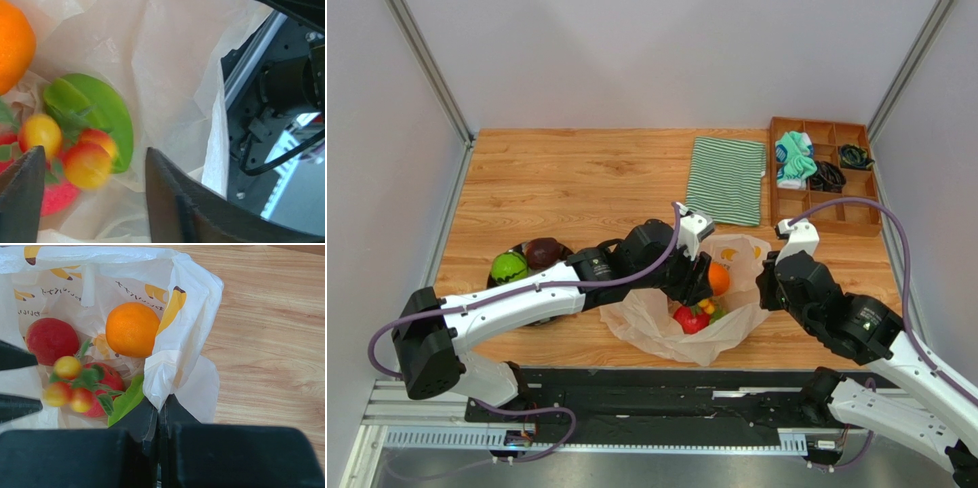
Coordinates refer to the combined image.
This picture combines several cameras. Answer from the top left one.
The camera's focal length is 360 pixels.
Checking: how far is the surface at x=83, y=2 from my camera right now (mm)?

I'd estimate 227 mm.

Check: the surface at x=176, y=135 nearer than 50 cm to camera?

Yes

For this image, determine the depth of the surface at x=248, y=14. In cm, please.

Roughly 22.0 cm from the viewpoint.

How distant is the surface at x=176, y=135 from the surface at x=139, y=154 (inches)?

Approximately 2.5 in.

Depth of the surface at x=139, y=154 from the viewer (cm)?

The camera is 29.1 cm from the surface at x=139, y=154.

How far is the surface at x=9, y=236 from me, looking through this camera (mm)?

Maybe 82 mm.

